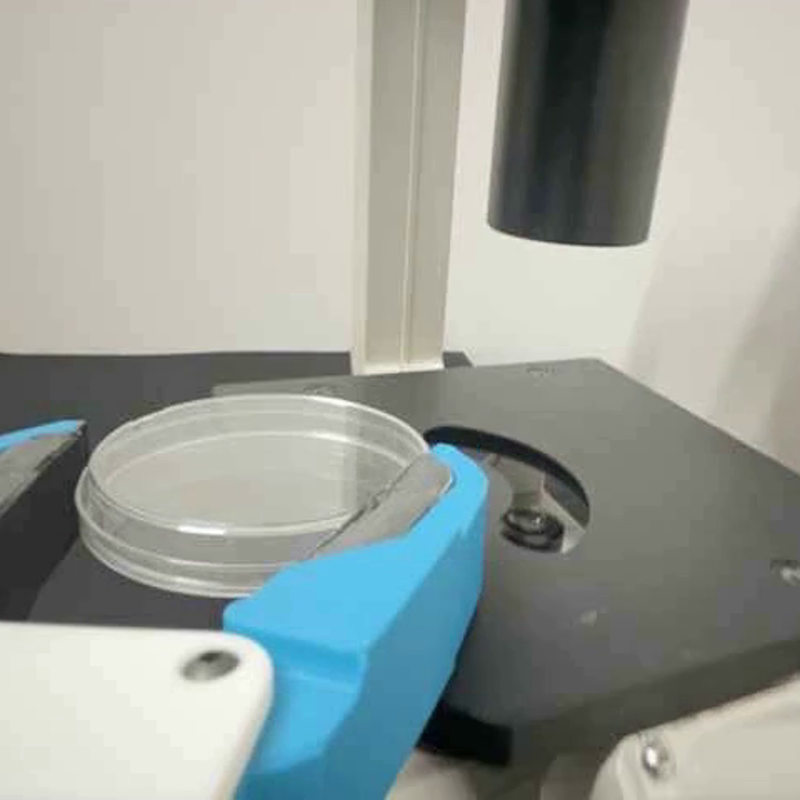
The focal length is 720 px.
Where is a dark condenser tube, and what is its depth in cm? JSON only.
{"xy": [589, 65], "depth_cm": 17.6}
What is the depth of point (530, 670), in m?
0.153
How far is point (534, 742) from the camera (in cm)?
14.3
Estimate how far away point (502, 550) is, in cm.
19.3
